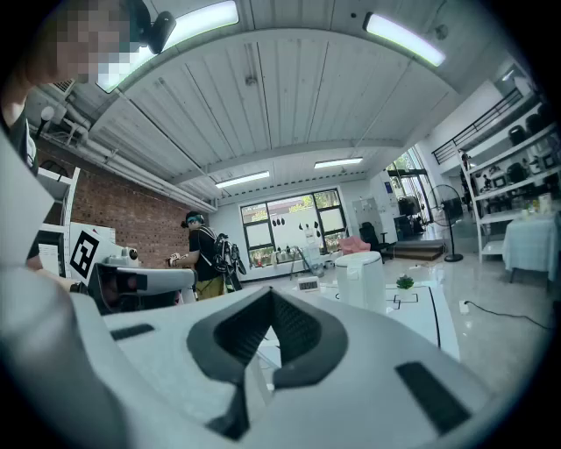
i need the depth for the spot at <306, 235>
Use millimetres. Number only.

3855

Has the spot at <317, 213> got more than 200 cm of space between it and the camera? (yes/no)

Yes.

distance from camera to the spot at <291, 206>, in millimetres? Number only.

4423

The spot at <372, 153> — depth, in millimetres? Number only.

2881

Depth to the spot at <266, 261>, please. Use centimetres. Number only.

425

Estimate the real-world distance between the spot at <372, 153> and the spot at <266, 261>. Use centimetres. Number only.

453

